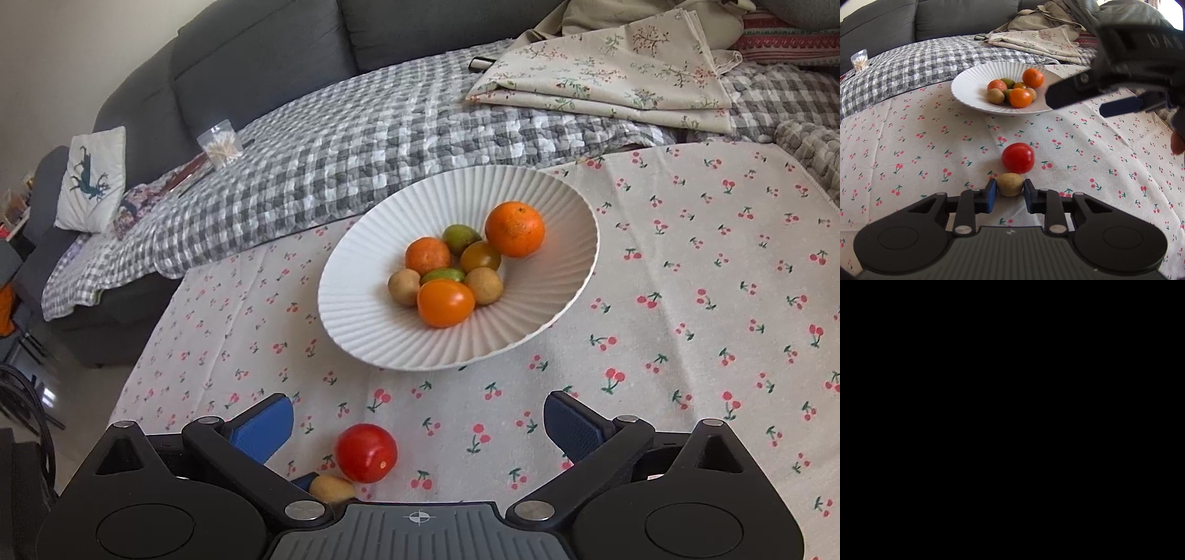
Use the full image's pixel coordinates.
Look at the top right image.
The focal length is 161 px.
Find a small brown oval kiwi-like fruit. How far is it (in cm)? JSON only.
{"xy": [1010, 184], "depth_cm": 14.4}
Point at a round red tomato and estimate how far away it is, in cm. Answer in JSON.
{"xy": [1018, 158], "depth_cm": 17.2}
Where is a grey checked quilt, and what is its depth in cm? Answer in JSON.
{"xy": [915, 62], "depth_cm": 32.2}
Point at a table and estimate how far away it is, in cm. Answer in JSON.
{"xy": [905, 151], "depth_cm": 20.1}
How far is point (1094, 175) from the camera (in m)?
0.184
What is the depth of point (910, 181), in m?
0.169
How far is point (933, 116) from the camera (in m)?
0.256
